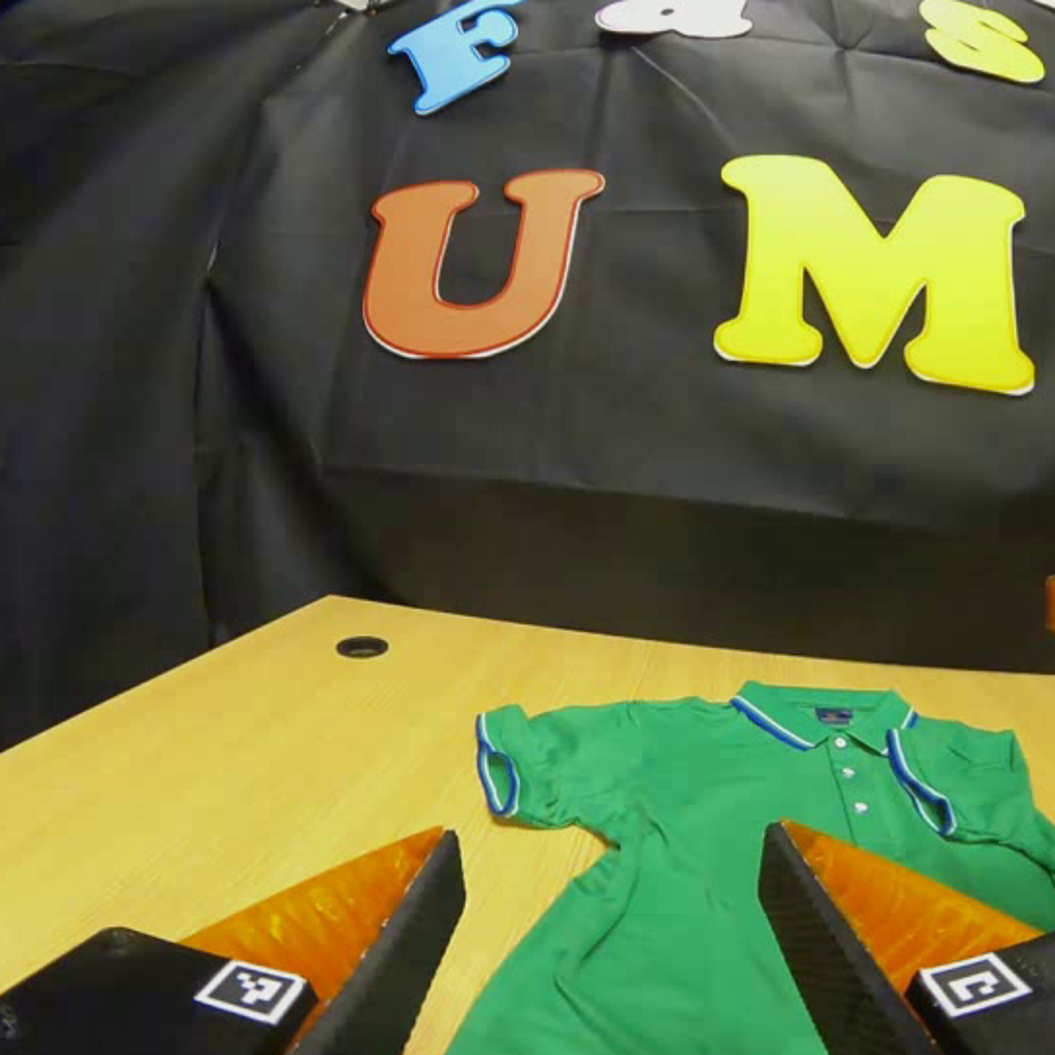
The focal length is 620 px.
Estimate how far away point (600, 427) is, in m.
0.602
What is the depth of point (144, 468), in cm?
61.7
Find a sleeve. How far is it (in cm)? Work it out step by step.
Location: (553, 753)
Opposite edges: (478, 766), (633, 766)
Apparent size = 633 - 478 = 155 px
True size: about 10.4 cm
Depth = focal length * true size / apparent size = 620 * 10.4 / 155 = 41.6 cm
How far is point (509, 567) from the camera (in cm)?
65.5
